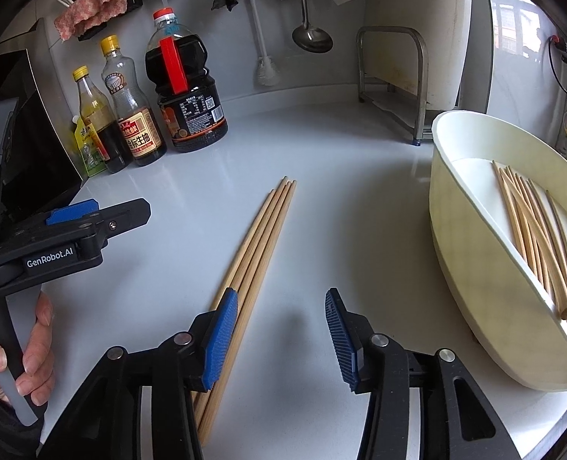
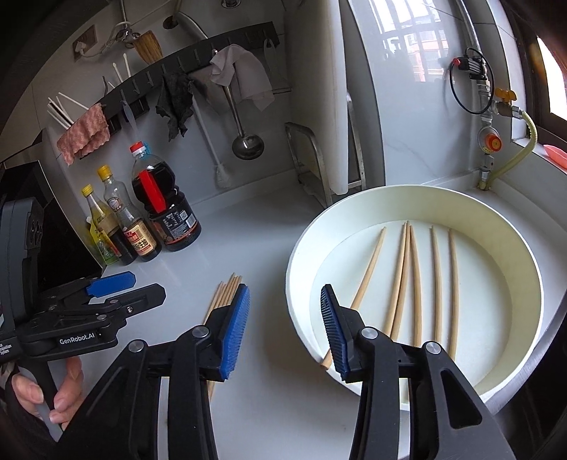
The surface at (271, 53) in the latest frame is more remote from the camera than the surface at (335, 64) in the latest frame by 13.0 centimeters.
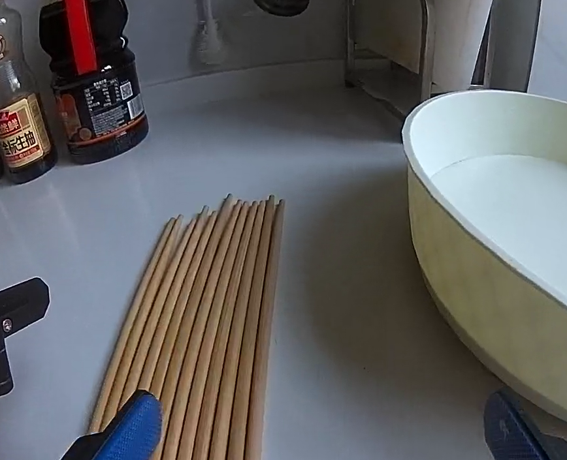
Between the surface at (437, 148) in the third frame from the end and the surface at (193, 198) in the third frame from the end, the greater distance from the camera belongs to the surface at (193, 198) in the third frame from the end.
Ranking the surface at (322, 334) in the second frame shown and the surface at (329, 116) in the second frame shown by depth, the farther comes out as the surface at (329, 116) in the second frame shown.
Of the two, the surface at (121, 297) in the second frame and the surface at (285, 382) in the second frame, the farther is the surface at (285, 382) in the second frame.
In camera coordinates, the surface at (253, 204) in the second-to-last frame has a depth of 53.8 centimeters.
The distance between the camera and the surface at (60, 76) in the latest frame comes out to 36.8 centimeters.
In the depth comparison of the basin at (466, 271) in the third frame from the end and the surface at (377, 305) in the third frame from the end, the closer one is the basin at (466, 271) in the third frame from the end.
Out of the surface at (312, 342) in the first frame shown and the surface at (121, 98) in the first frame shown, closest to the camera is the surface at (312, 342) in the first frame shown.
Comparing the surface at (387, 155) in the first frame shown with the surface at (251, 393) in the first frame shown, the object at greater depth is the surface at (387, 155) in the first frame shown.
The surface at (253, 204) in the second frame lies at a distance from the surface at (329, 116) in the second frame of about 31.8 centimeters.
